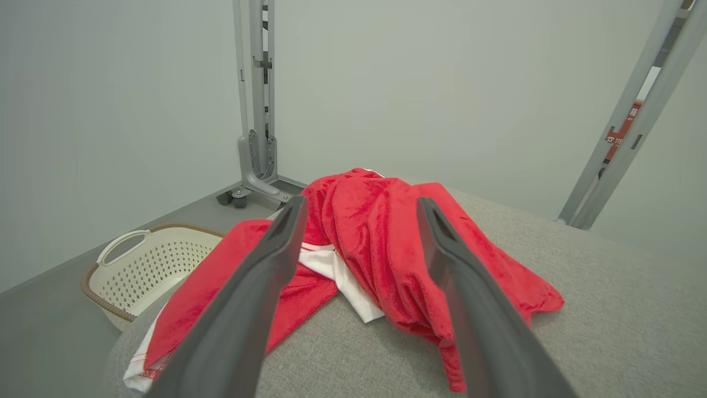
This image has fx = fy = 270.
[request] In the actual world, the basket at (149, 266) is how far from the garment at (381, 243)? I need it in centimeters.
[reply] 64 centimeters.
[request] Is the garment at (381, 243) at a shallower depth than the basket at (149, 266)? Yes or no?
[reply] Yes.
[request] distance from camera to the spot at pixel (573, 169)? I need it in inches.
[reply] 26 inches.
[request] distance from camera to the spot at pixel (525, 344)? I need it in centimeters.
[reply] 5 centimeters.
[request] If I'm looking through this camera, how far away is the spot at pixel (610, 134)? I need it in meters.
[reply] 0.60 meters.
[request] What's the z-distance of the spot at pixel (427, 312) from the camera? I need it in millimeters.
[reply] 187 millimeters.
